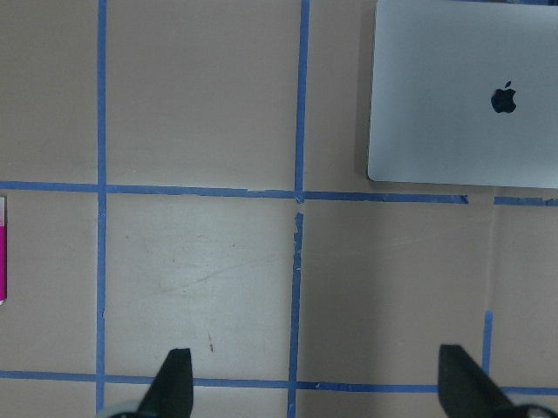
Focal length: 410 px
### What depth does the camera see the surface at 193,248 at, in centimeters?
It's roughly 48.9 cm from the lens.

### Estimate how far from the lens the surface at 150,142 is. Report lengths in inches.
I'd estimate 18.7 in.

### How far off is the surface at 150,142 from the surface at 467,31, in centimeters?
Straight line: 38.1 cm.

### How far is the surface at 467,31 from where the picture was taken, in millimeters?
Its depth is about 453 mm.

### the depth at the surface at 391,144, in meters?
About 0.472 m from the camera.

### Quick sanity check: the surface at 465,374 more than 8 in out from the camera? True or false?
false

